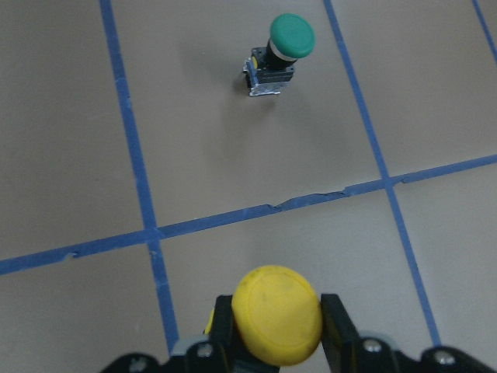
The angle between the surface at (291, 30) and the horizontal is 3 degrees.
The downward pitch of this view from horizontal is 68 degrees.
